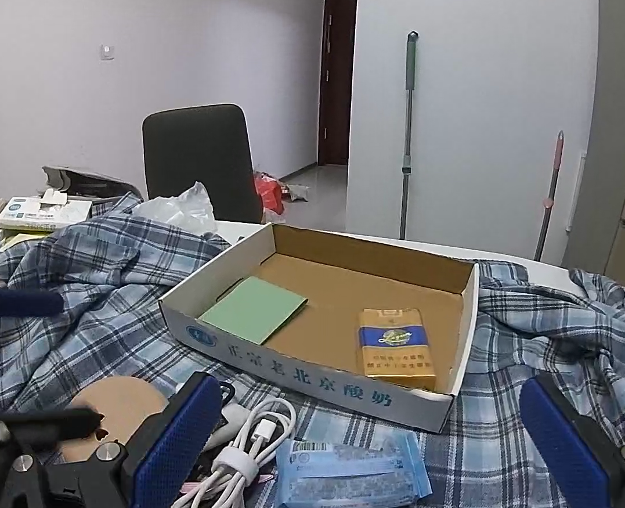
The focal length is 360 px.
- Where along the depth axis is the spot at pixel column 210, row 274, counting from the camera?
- 339 millimeters
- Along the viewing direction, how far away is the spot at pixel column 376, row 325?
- 282 millimeters
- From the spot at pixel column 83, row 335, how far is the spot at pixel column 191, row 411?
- 259 millimeters
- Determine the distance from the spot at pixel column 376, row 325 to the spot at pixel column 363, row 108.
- 1237 millimeters
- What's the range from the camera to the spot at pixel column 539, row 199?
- 1170 millimeters
